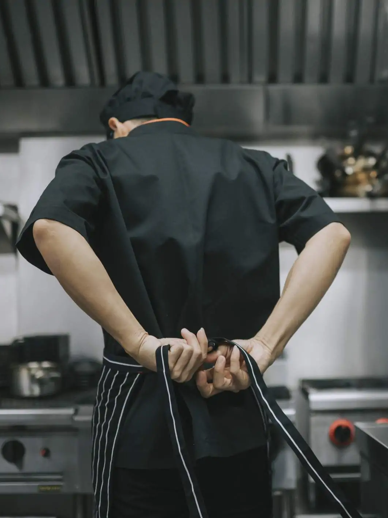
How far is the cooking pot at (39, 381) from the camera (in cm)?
200.2
